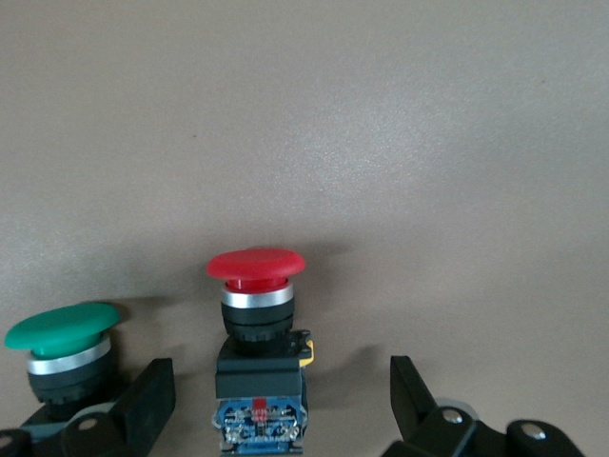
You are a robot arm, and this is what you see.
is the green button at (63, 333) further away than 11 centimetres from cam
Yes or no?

Yes

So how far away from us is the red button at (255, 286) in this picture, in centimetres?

Roughly 14.6 centimetres from the viewpoint.

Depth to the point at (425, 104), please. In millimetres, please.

Depth: 164 millimetres.

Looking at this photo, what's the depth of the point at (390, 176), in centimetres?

16.5 centimetres, roughly.

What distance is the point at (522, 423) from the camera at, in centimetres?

Depth: 10.0 centimetres.

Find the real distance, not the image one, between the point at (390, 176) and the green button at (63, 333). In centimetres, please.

It's about 14.9 centimetres.

